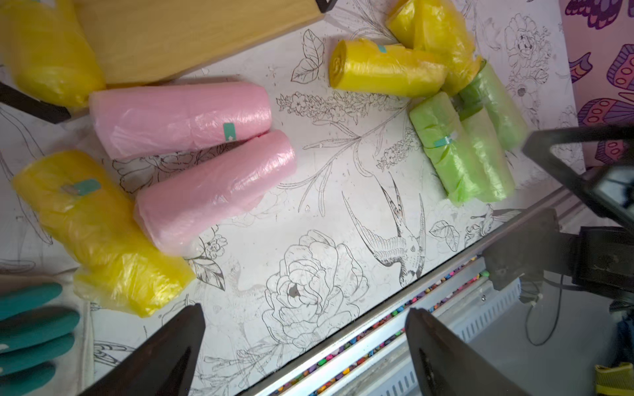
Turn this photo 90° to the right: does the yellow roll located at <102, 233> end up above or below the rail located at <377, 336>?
Above.
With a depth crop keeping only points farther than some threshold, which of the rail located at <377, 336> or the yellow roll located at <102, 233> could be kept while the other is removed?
The rail.
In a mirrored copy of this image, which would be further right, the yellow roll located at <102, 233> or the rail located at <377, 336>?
The yellow roll.
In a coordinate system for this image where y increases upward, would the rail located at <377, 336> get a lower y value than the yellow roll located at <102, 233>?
Yes.
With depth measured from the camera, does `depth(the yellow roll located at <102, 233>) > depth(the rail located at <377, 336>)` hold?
No.
